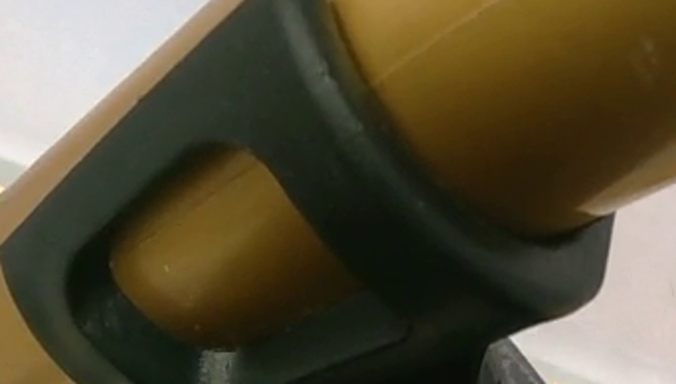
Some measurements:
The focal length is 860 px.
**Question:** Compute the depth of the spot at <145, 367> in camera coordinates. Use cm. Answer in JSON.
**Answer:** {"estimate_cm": 7.6}

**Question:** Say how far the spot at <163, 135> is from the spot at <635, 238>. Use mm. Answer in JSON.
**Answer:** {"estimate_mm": 357}

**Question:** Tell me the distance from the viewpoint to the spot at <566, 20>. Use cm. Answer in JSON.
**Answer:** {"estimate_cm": 5.0}

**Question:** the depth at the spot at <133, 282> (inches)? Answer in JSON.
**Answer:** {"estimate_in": 2.9}

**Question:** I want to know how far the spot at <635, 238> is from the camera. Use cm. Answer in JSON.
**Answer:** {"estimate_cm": 38.6}

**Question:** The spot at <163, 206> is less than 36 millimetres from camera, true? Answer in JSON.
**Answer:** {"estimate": false}

